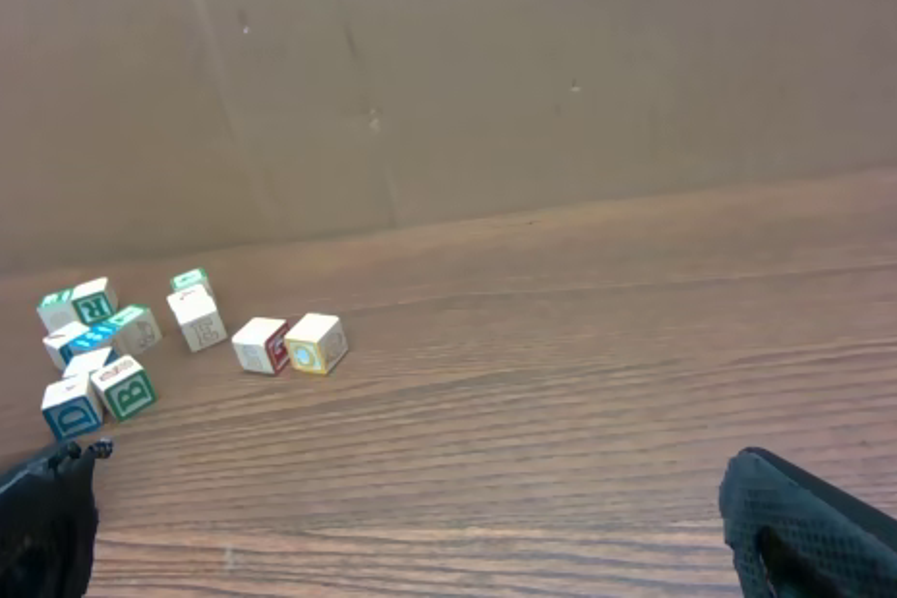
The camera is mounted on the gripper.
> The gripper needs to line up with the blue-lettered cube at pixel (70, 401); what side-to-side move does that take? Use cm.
left 24.5
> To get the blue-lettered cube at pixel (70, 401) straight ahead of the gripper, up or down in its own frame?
down
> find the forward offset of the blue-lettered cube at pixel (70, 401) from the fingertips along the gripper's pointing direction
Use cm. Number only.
27.2
